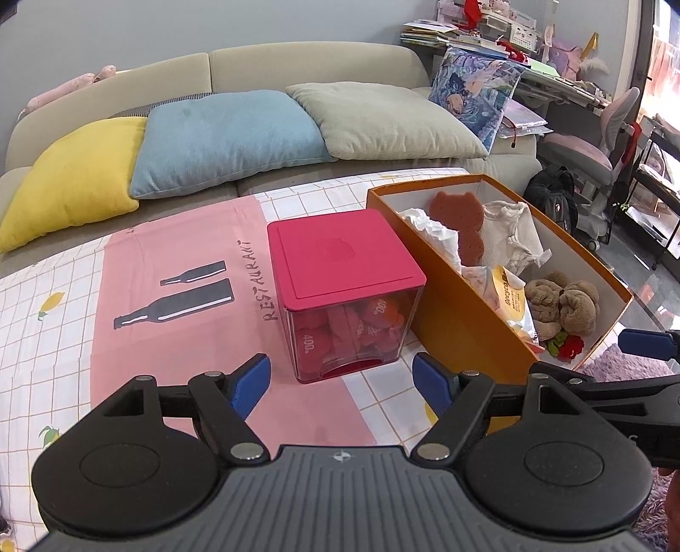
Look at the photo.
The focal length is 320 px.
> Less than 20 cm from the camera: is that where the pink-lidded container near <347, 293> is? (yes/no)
No.
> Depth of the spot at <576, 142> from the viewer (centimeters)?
116.2 cm.
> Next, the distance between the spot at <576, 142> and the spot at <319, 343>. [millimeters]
About 1692 mm, straight-line.
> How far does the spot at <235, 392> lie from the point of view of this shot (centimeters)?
The spot at <235, 392> sits about 10.1 cm away.
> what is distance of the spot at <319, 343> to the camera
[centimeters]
Around 27.4 cm.
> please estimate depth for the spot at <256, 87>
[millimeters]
About 1030 mm.
